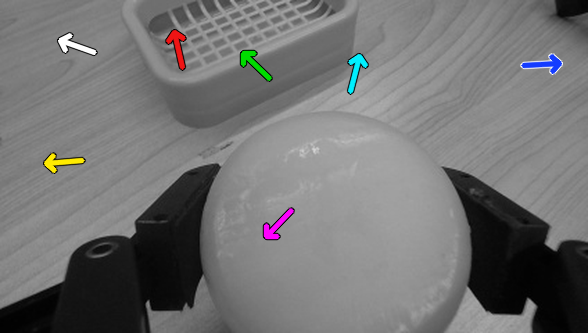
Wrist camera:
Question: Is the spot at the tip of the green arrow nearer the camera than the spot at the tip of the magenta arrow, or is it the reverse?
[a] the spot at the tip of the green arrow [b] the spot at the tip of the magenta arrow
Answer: [b] the spot at the tip of the magenta arrow

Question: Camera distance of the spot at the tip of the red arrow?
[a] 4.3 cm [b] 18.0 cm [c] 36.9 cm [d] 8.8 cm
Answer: [b] 18.0 cm

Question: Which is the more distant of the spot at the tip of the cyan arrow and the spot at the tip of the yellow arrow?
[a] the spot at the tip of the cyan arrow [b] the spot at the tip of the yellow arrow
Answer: [a] the spot at the tip of the cyan arrow

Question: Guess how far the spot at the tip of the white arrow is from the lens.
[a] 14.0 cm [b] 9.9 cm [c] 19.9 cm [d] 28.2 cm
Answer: [c] 19.9 cm

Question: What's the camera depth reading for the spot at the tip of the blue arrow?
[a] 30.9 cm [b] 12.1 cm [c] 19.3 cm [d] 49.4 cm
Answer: [c] 19.3 cm

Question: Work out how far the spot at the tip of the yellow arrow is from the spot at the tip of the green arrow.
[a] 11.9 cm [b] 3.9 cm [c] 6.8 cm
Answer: [a] 11.9 cm

